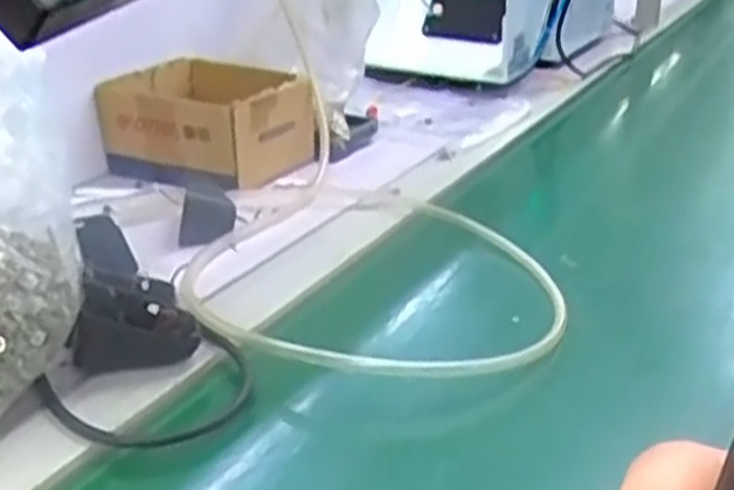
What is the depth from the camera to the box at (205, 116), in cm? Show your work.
Edge pixels: (97, 114), (316, 133)
Physical span across the view ≈ 20.0 cm
Span in the image = √((316 − 97)² + (133 − 114)²) = 220 px
Focal length ≈ 910 px
Depth = focal length × physical span ÷ span in the image = 910 × 20.0 ÷ 220 = 82.7 cm
